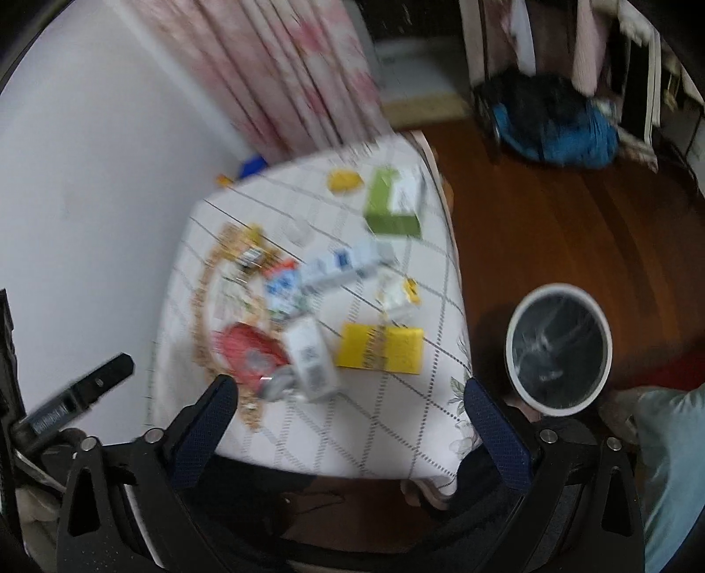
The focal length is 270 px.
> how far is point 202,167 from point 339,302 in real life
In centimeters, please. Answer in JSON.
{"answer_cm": 101.9}
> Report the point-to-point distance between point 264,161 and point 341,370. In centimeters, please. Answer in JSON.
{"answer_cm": 104.9}
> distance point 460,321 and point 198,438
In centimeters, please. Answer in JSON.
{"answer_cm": 30.4}
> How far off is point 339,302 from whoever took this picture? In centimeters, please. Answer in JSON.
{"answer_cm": 36.7}
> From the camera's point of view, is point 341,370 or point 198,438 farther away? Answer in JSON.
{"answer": "point 341,370"}
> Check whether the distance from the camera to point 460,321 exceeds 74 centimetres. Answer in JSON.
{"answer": false}
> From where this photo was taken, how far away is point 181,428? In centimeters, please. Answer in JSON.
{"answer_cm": 6.9}
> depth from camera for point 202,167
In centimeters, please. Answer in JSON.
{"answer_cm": 94.4}
